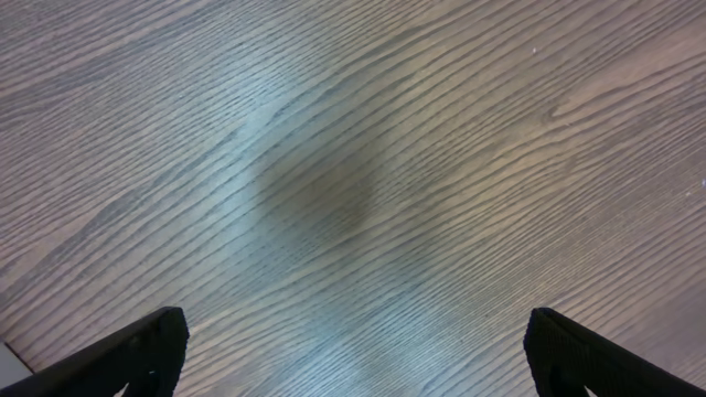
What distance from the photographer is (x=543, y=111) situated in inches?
12.27

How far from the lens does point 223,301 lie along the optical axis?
29.6 cm

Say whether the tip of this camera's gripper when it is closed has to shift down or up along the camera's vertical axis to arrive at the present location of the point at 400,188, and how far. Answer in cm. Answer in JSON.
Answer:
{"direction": "up", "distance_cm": 4.3}

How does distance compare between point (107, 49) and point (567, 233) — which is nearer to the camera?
point (107, 49)

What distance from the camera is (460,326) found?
331 mm

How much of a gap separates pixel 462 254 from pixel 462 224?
0.027 meters

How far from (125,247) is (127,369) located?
244mm

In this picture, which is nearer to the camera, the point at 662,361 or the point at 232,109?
the point at 232,109

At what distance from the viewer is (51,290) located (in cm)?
27.6

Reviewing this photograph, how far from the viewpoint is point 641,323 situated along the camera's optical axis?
36.0 cm

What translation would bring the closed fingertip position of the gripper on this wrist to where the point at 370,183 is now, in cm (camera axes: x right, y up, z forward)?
(1.7, 4.6, 20.4)

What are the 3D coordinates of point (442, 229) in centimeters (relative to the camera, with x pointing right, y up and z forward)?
(8.2, -2.9, 31.4)

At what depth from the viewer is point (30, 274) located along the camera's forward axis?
272mm

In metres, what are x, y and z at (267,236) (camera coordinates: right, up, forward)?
(-0.067, -0.032, 0.293)

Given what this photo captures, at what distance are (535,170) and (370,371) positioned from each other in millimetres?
235

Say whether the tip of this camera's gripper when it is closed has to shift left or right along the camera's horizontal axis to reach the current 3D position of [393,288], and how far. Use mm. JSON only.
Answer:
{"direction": "right", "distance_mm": 38}

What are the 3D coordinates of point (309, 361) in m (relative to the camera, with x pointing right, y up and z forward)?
(-0.036, -0.145, 0.315)

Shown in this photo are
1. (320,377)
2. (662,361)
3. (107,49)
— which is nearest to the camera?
(107,49)

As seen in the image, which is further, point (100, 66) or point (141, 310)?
point (141, 310)

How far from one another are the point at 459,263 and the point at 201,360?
0.239 metres

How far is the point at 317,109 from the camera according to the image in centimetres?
28.4

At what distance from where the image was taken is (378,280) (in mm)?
313

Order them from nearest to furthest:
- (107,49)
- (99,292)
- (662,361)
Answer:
1. (107,49)
2. (99,292)
3. (662,361)

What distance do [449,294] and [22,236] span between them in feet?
1.140

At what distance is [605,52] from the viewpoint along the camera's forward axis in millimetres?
312

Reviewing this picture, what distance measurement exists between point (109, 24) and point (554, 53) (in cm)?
35.3

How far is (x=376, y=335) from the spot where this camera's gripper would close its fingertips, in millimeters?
244
